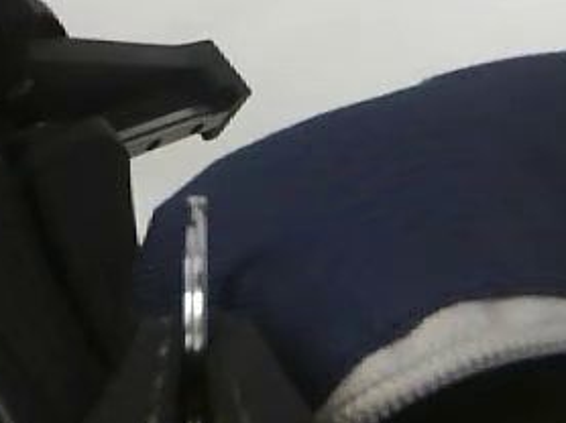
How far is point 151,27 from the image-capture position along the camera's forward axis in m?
0.557

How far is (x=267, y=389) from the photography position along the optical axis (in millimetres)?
97

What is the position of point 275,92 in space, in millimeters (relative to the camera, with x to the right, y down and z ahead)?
(-4, -62, 520)

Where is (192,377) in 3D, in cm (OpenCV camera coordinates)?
(-0.9, 1.7, 10.1)

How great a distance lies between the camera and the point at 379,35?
541 mm

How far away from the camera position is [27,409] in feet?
0.563

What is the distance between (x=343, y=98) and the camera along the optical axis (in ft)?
1.689

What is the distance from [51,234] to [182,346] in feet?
0.276

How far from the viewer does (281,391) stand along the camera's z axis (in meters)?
0.097

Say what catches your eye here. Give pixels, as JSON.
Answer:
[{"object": "ring", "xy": [192, 257]}]

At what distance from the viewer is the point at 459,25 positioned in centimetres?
54.1

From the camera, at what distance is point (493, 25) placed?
1.770ft
